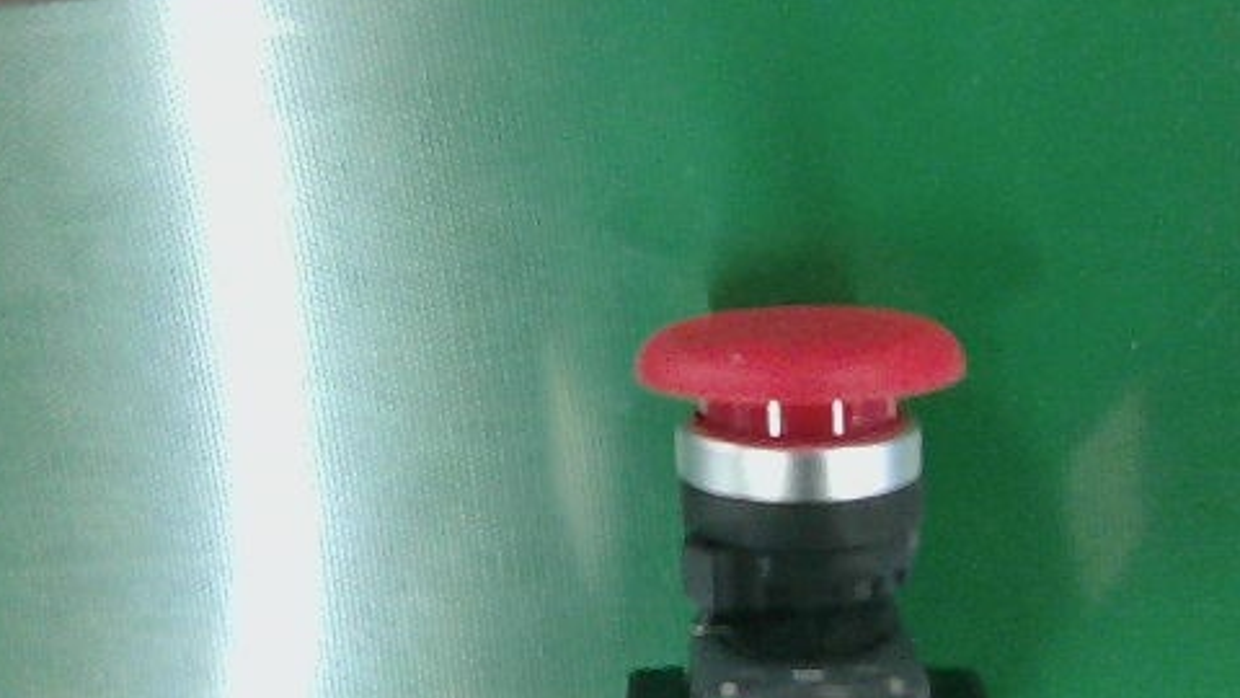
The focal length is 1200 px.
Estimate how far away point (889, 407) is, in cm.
14.6
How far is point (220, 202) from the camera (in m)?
0.164
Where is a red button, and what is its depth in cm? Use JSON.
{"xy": [768, 373], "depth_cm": 13.9}
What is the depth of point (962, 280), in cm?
15.9
